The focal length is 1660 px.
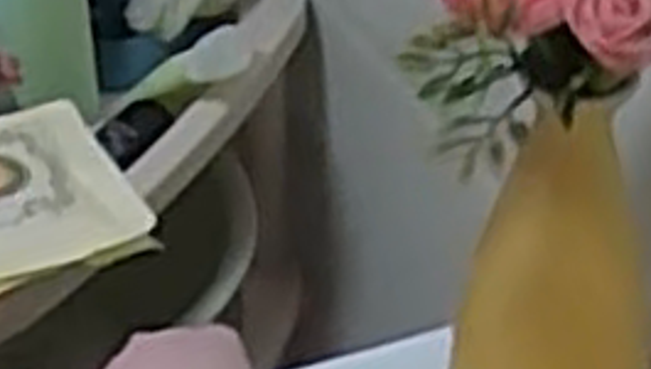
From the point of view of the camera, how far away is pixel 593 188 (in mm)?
539

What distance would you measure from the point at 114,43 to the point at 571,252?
1.209ft

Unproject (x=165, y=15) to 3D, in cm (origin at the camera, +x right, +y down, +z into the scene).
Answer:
(-8.1, -8.5, 83.8)

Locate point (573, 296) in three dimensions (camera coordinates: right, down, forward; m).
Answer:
(0.087, 0.039, 0.586)

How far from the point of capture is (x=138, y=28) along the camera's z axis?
856 mm

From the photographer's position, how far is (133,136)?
2.584 ft

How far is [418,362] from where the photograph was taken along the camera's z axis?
64.3cm

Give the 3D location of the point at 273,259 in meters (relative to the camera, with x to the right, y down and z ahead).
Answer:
(-0.031, 0.045, 0.993)

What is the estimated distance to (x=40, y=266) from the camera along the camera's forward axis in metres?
0.653

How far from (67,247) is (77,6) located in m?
0.200

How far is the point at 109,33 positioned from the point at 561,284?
0.374 m

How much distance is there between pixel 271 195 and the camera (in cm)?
99.2

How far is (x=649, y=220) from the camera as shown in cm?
65.6

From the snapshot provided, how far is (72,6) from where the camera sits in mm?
819

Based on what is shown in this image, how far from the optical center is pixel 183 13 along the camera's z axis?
831 mm
